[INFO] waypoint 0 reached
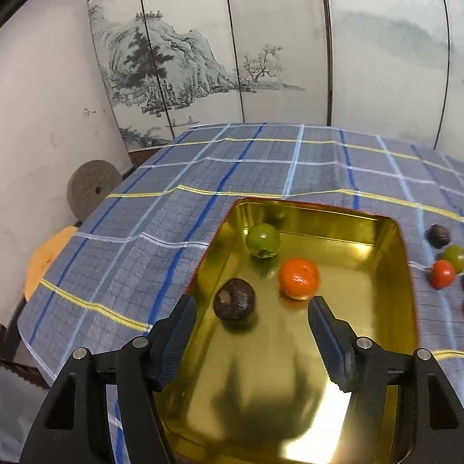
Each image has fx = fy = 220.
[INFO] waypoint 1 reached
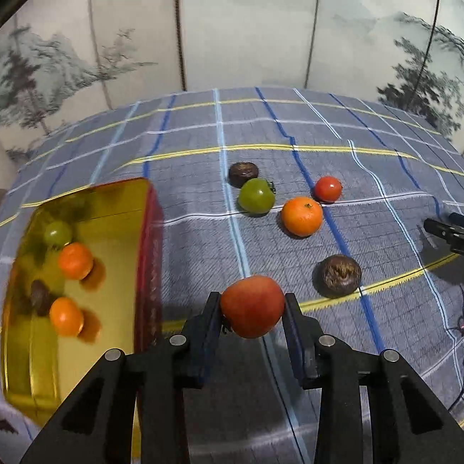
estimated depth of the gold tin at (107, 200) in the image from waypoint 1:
0.203 meters
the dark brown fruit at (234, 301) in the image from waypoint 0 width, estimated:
0.039 meters
